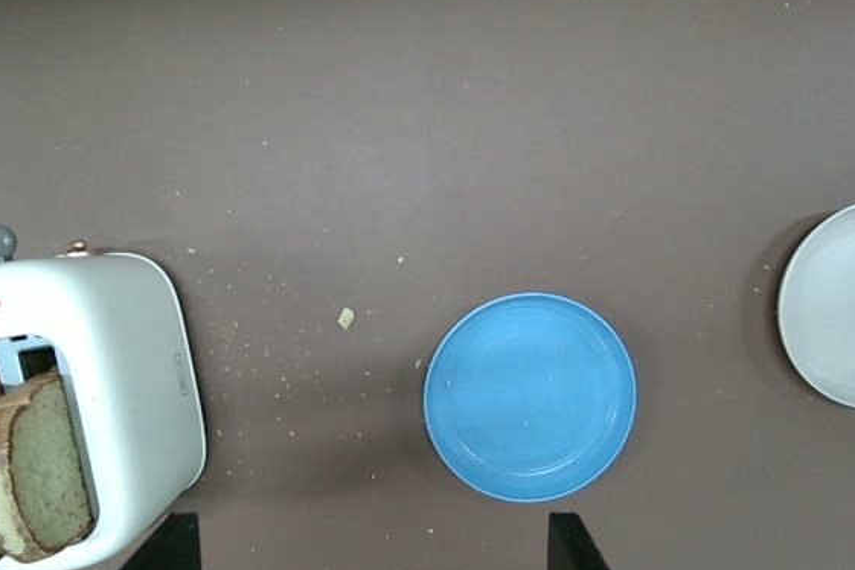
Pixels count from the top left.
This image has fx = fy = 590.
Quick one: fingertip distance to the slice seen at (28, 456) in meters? approx. 0.295 m
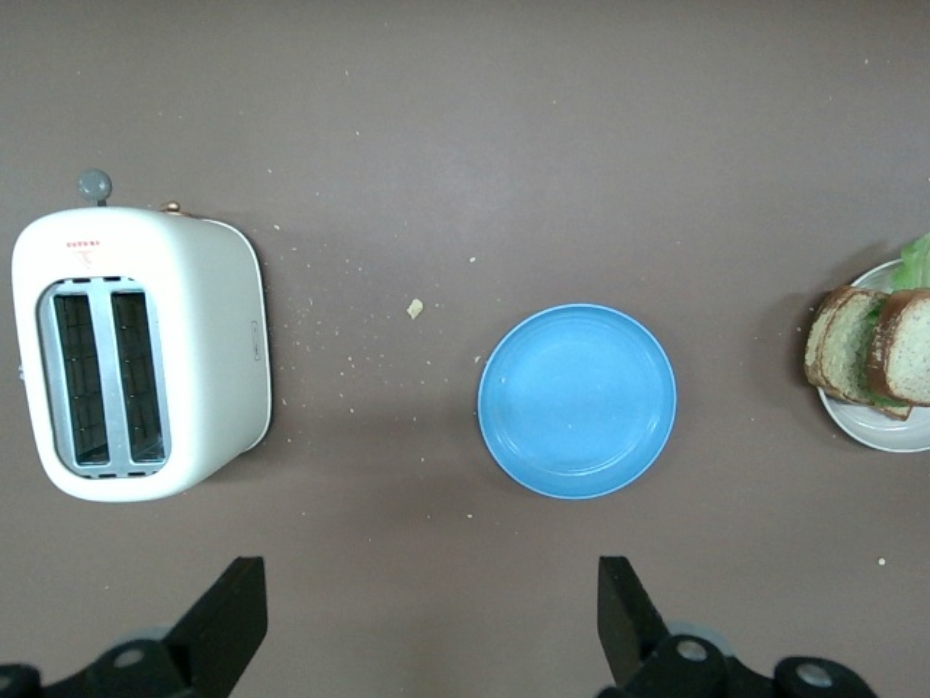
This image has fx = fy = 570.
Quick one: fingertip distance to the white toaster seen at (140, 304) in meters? approx. 0.376 m
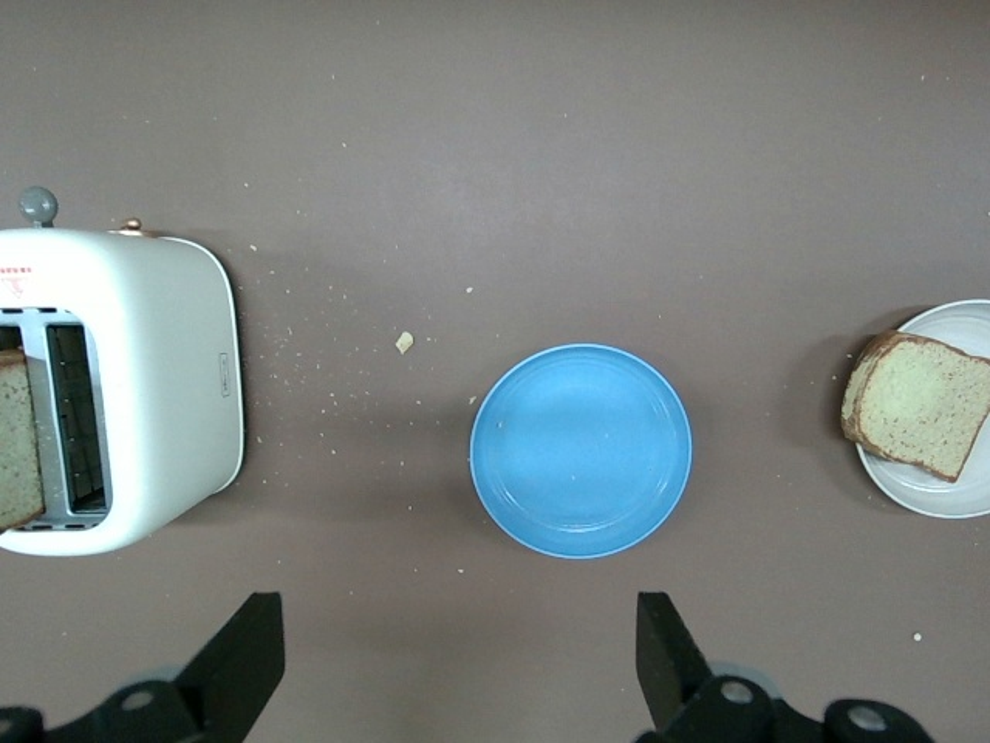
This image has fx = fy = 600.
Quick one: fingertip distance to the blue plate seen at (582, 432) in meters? approx. 0.397 m
